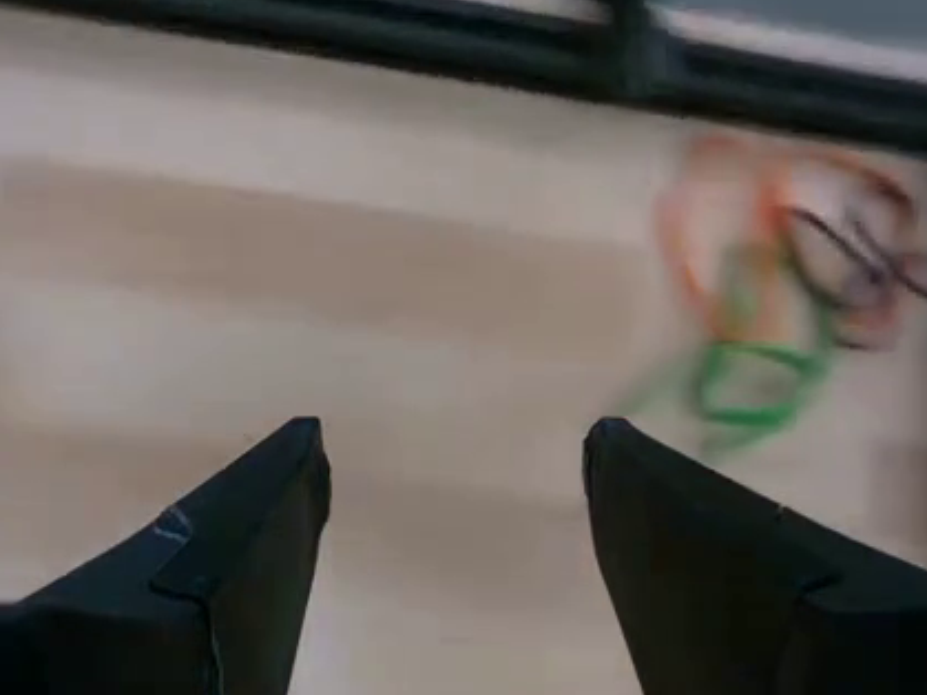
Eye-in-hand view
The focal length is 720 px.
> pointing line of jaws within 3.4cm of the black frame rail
No
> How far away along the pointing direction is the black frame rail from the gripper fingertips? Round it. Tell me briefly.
Around 17cm forward.
